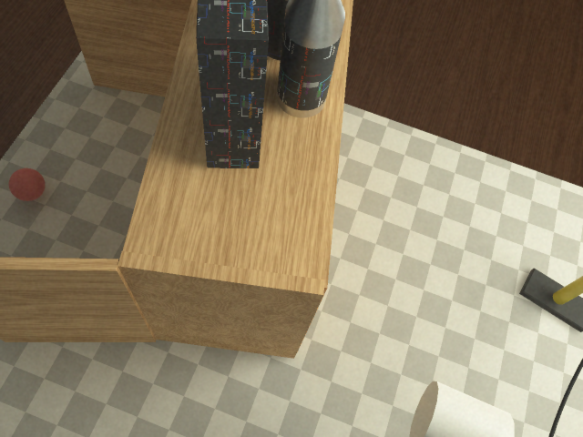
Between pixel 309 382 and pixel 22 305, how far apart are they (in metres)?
0.436

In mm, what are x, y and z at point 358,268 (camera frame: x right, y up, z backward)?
(118, -87, -961)

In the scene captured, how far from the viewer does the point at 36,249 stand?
3.020ft

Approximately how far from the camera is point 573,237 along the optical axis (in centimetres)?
103.0

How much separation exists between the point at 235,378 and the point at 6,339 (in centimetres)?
35.3

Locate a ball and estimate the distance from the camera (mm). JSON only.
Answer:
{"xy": [26, 184], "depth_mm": 915}

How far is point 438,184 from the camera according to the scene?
1.054 meters

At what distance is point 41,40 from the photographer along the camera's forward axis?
2.283 m

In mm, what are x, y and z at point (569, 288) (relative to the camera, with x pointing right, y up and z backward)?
(462, -116, -906)

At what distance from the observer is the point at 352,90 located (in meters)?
2.321

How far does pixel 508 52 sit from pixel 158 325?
2.281 m

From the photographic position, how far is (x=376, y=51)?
2432mm

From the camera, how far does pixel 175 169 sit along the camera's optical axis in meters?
0.641

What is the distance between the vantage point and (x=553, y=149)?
7.487 ft

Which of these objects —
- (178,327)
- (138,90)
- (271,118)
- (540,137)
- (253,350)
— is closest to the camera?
(271,118)

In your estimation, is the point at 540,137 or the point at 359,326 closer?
the point at 359,326

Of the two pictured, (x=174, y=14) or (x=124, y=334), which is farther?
(x=174, y=14)

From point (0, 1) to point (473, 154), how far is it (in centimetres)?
220.8
